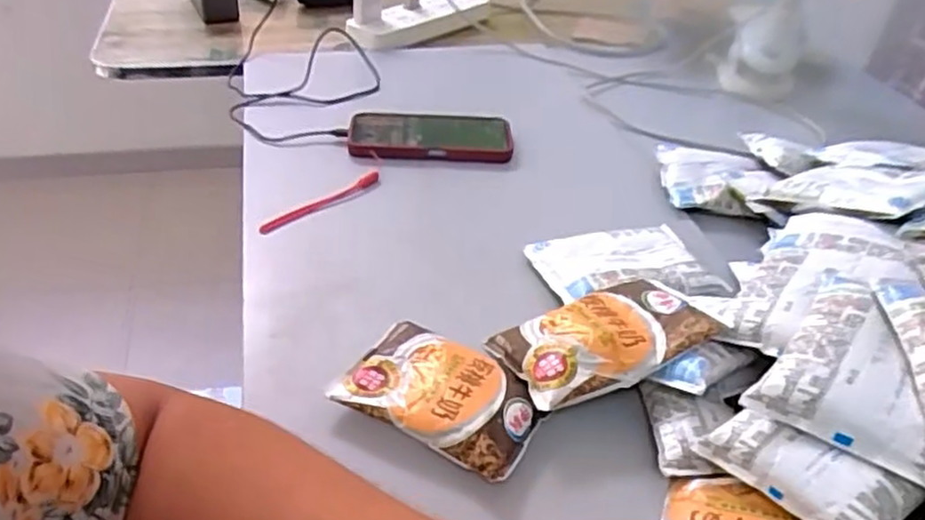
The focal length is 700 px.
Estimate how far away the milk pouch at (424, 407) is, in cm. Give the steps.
Endpoints: (365, 353), (530, 439)
Physical size ≈ 12.0 cm
Size in pixels = sqrt((530 - 365)^2 + (439 - 353)^2) = 186 px
Distance from the camera = focal length * physical size / size in pixels = 700 * 12.0 / 186 = 45.2 cm
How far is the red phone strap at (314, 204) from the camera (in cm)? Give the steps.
Endpoints: (260, 234), (380, 175)
Physical size ≈ 12.2 cm
Size in pixels = sqrt((380 - 260)^2 + (234 - 175)^2) = 134 px
Distance from the camera = focal length * physical size / size in pixels = 700 * 12.2 / 134 = 63.7 cm
